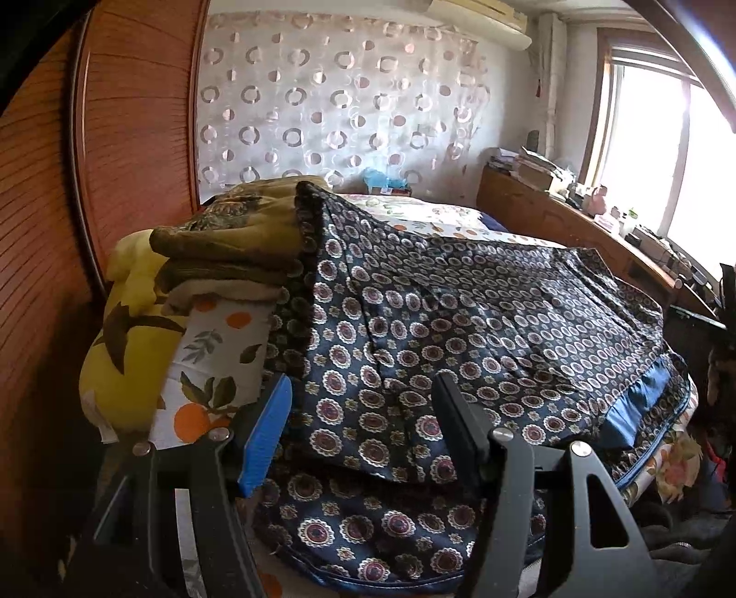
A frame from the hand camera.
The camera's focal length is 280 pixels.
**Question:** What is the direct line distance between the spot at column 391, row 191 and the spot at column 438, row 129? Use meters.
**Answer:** 0.67

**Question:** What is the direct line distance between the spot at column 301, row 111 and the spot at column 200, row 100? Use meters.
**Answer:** 0.78

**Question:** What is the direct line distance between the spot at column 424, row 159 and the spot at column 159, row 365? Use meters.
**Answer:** 2.21

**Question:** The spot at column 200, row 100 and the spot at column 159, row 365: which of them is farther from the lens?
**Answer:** spot at column 200, row 100

